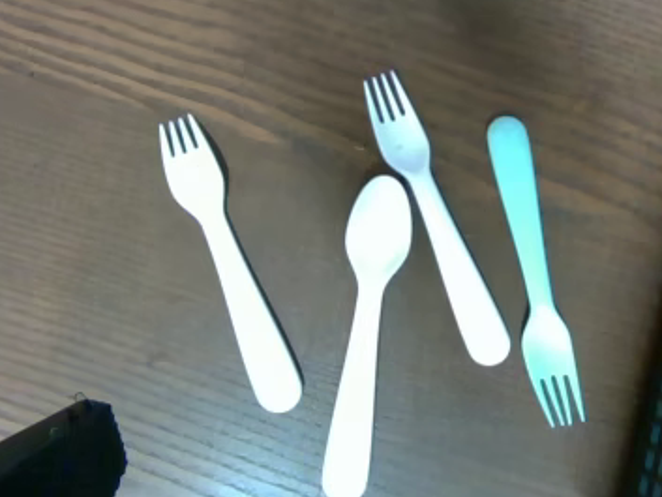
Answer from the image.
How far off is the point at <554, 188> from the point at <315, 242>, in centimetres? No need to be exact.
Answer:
It's about 13 centimetres.
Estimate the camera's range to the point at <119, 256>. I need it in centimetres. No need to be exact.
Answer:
Its depth is about 32 centimetres.
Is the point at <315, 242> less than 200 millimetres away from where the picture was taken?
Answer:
no
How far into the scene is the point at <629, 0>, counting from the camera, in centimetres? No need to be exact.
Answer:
It's 33 centimetres away.
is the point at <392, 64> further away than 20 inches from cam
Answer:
no
